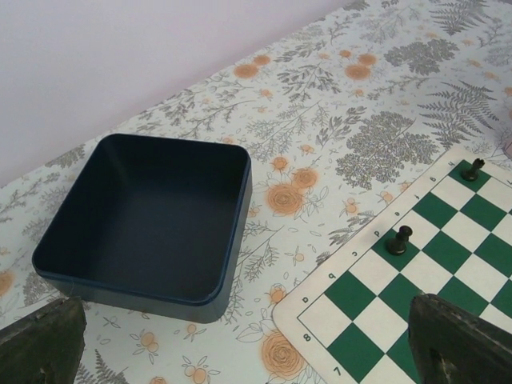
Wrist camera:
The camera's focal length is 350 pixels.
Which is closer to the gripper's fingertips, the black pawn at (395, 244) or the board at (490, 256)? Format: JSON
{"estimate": "black pawn"}

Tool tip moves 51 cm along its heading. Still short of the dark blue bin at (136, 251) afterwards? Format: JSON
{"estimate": false}

